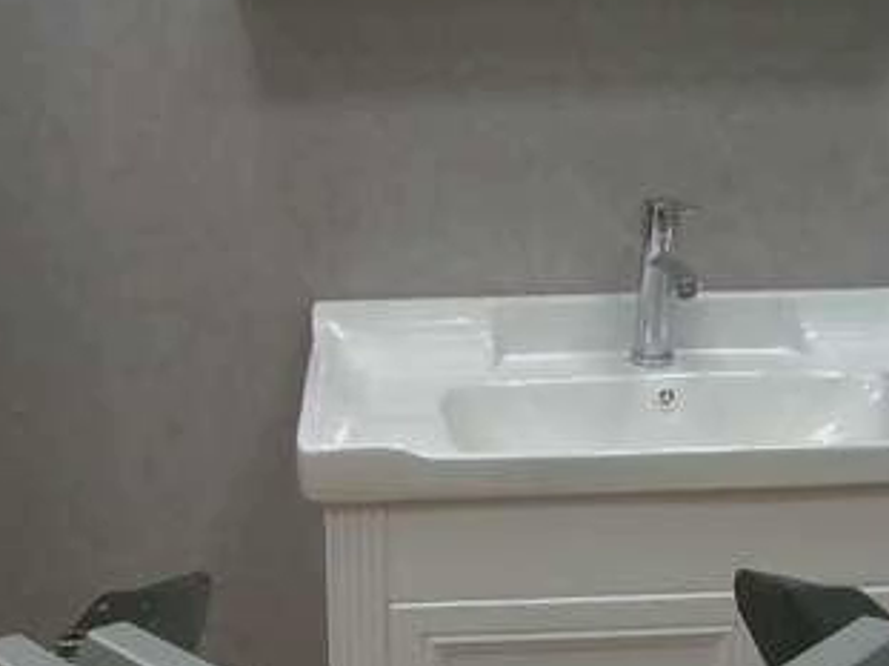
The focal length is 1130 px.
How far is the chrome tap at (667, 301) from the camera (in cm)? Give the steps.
Real size ≈ 19.2 cm
Opposite edges: (662, 365), (675, 200)
Apparent size = √((675 - 662)² + (365 - 200)²) = 166 px
Depth = focal length × real size / apparent size = 1130 × 19.2 / 166 = 130.7 cm
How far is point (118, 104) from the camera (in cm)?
128.2
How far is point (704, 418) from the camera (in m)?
1.262
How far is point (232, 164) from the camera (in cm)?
130.3
